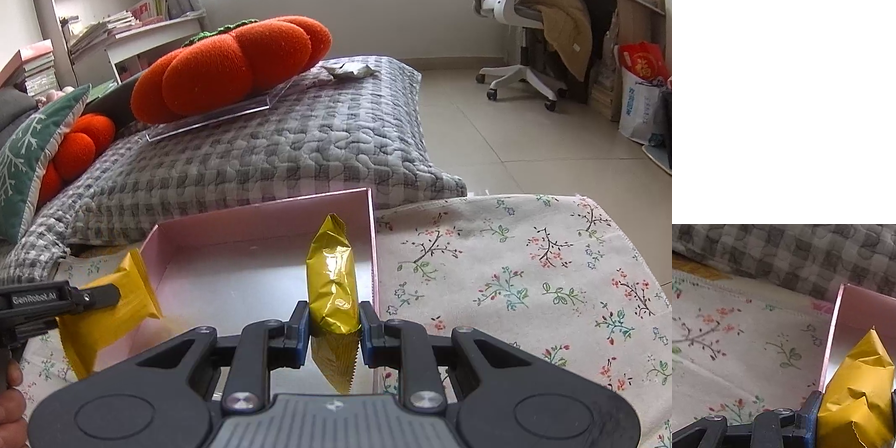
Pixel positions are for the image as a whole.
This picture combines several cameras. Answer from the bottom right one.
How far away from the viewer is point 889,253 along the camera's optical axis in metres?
0.293

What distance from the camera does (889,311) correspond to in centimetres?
27.2

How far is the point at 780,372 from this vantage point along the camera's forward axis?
0.814ft

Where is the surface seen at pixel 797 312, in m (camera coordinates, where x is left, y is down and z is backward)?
(-0.013, -0.022, -0.296)

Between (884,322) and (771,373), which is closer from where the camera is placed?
(771,373)

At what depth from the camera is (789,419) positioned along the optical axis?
108mm

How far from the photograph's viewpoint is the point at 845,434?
0.109 meters

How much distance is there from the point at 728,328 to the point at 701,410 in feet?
0.259

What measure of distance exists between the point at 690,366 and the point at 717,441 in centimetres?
15.7

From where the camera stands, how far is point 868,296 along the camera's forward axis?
0.268 m

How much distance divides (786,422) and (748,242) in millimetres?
236

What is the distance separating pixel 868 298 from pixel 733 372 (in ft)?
0.434

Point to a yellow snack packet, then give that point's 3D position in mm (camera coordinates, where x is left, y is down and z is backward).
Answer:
(855, 410), at (-26, 28, -114)

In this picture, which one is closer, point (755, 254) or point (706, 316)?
point (706, 316)

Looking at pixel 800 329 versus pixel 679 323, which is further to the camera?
pixel 800 329

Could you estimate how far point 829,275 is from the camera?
307 millimetres

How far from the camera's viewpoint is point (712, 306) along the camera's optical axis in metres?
0.280

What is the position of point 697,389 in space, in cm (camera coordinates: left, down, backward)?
(6.5, 3.9, -22.4)
